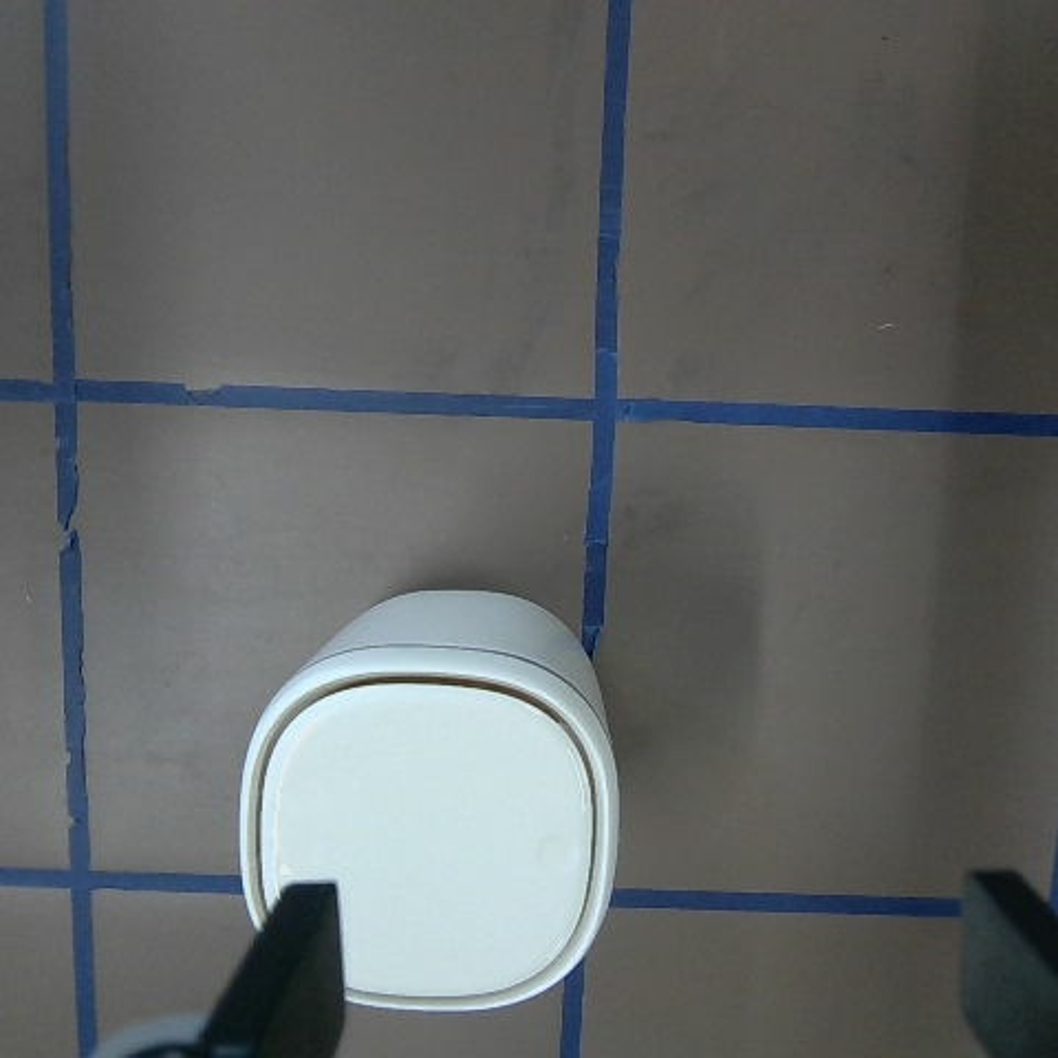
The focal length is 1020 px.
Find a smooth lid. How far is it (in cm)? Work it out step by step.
Pixel: (439, 799)
Endpoints: (261, 839), (591, 839)
Size in the image = 591 - 261 = 330 px
True size ≈ 11.3 cm
Distance from the camera = focal length × true size / size in the image = 1020 × 11.3 / 330 = 34.9 cm
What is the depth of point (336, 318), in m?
0.451
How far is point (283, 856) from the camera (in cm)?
34.7
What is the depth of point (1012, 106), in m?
0.438
